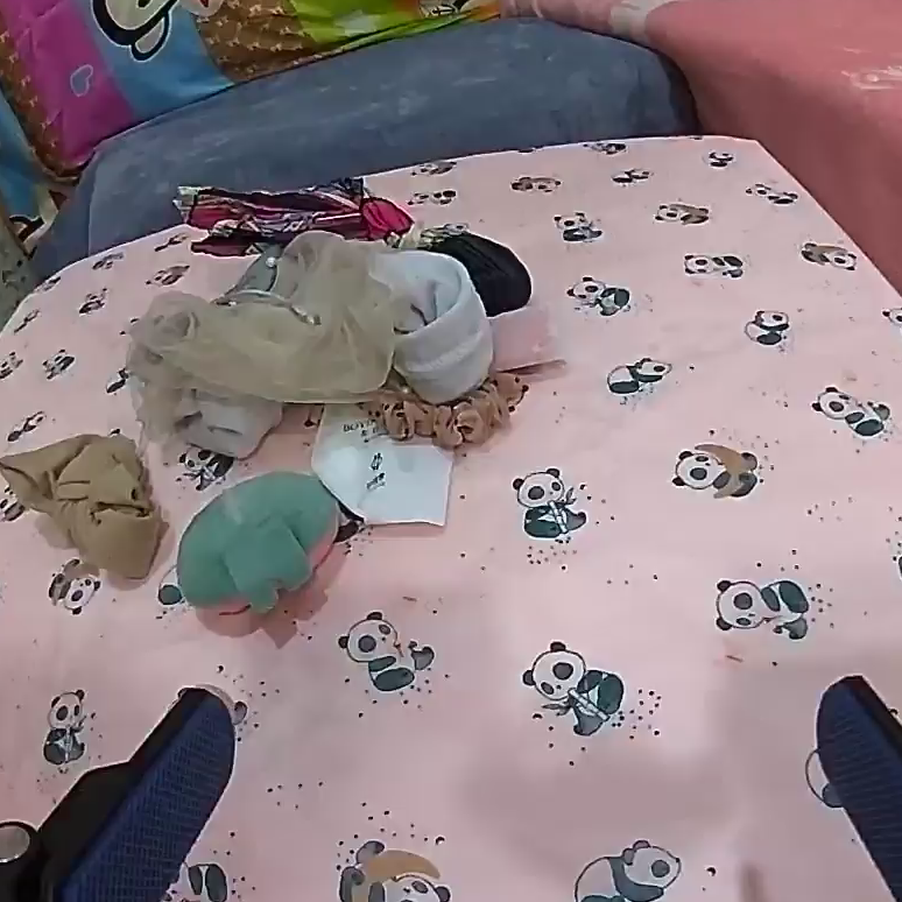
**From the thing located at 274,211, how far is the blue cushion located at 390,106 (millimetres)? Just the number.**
439

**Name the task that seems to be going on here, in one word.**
Sorting

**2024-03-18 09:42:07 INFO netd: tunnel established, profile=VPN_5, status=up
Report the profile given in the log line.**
VPN_5

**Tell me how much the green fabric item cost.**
Can't tell from the photo

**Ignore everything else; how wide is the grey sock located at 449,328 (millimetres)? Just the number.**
36

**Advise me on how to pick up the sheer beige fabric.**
Pinch it gently, avoiding snags

